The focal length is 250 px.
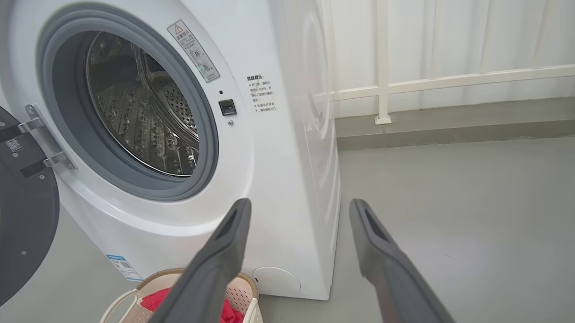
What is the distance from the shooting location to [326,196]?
0.544m

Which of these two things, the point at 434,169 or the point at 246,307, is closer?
the point at 246,307

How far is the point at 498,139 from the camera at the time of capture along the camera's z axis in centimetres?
95.9

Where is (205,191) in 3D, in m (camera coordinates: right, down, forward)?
(-0.153, 0.056, 0.462)

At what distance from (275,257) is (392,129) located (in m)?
0.826

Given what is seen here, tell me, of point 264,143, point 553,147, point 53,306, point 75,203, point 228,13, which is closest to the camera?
point 228,13

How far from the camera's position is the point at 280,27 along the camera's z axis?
30.0cm

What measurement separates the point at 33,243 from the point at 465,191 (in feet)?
3.645

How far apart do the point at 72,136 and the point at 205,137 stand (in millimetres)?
285

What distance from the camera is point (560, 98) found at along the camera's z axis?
3.301 ft

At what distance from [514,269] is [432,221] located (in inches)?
8.25

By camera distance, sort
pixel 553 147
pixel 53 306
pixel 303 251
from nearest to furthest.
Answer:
pixel 303 251 → pixel 53 306 → pixel 553 147

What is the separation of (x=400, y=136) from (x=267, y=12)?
0.917m

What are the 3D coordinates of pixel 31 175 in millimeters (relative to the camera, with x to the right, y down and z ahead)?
(-478, 26, 445)

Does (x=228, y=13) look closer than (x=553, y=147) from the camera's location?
Yes

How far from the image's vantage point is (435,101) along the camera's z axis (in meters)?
1.141

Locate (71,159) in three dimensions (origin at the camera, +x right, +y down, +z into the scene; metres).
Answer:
(-0.440, -0.005, 0.494)

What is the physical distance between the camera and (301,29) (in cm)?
39.9

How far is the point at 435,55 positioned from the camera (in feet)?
3.242

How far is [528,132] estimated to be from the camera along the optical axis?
3.020 feet

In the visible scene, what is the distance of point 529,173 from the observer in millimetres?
778

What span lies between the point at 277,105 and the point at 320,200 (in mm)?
223
